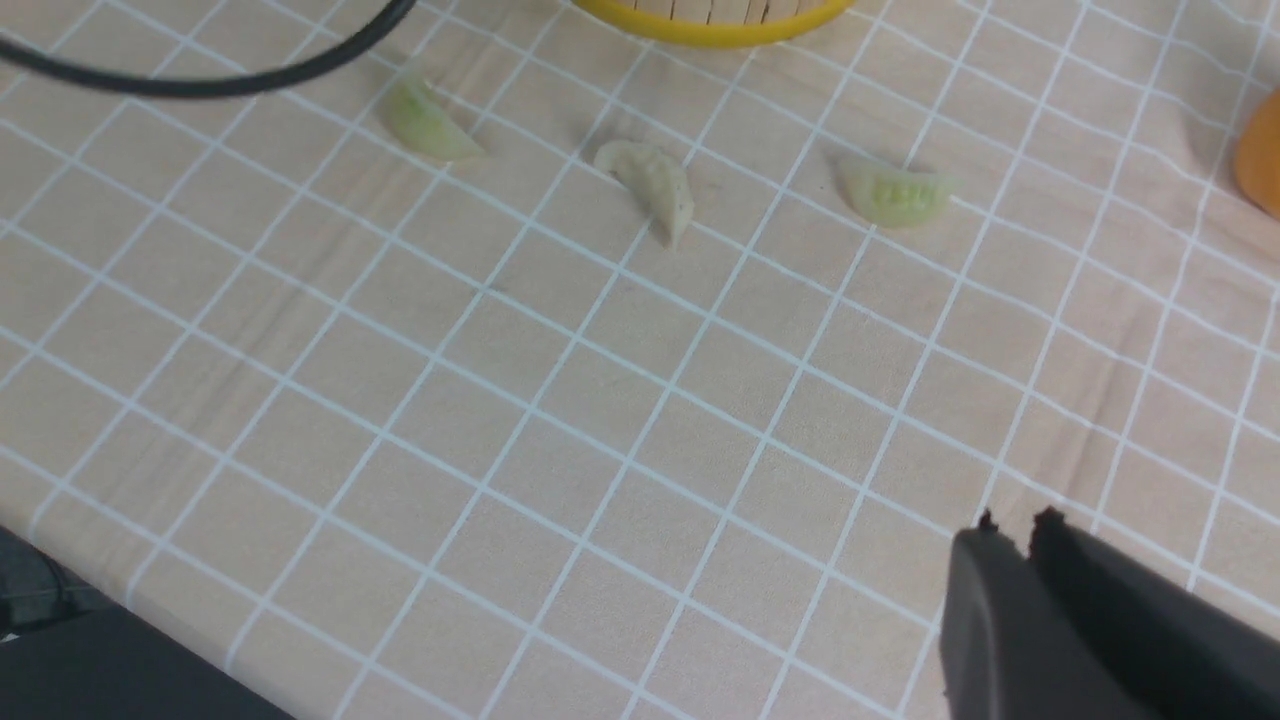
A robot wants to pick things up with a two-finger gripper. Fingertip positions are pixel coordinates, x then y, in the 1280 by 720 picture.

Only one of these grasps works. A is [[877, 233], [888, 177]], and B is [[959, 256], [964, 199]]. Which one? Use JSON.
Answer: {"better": "A", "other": "slips"}

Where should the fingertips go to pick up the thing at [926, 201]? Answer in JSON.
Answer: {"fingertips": [[890, 259], [900, 160]]}

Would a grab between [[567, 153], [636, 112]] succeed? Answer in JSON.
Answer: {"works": false, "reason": "misses"}

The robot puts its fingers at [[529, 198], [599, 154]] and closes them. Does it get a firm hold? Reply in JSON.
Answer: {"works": false, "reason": "finger_hits_object"}

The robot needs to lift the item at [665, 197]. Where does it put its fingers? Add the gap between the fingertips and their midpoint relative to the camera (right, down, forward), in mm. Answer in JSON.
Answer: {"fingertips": [[622, 210], [686, 163]], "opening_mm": 42, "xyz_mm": [-2, -92, 439]}

